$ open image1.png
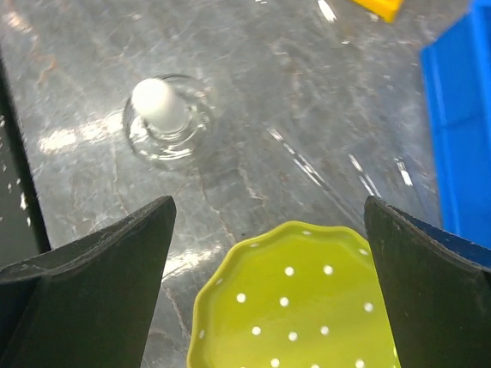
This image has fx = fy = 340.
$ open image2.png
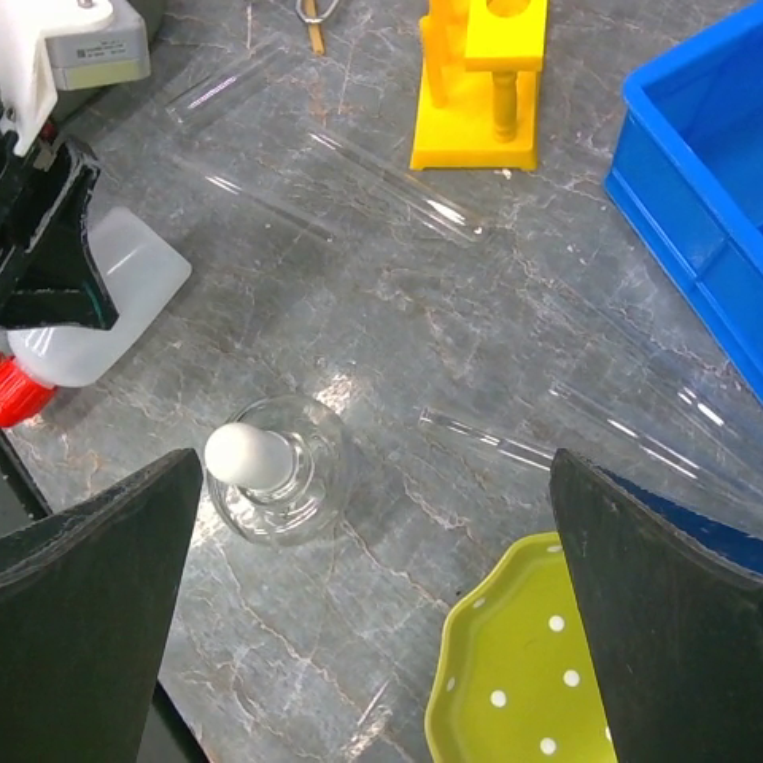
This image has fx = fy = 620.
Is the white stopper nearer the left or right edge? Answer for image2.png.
left

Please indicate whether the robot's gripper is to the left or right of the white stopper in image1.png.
right

